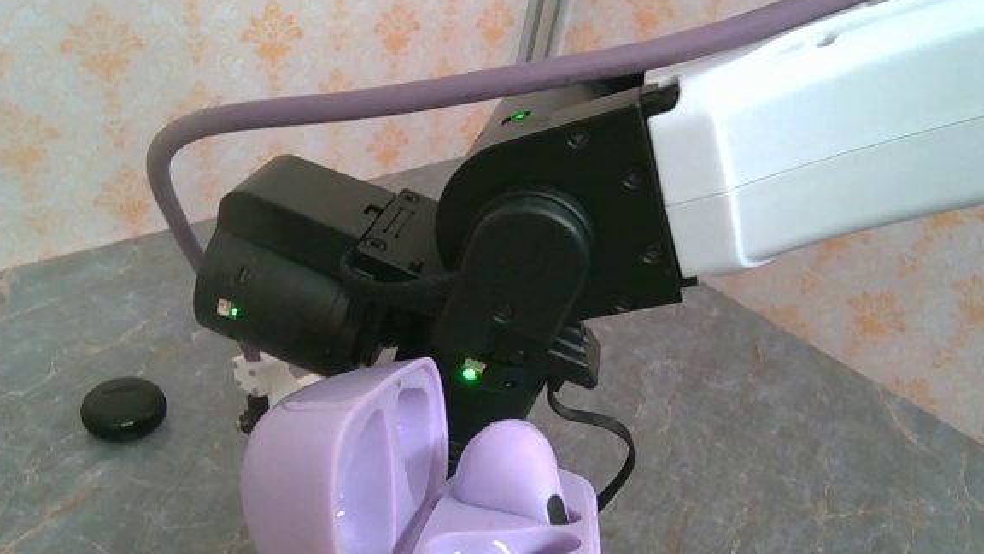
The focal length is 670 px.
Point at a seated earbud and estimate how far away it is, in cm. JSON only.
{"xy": [508, 472], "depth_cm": 7.9}
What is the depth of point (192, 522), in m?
0.391
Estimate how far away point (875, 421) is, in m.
0.589
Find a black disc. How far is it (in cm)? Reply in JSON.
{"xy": [122, 409], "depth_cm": 42.3}
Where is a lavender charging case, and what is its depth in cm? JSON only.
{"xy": [356, 517], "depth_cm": 6.8}
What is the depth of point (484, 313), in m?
0.191
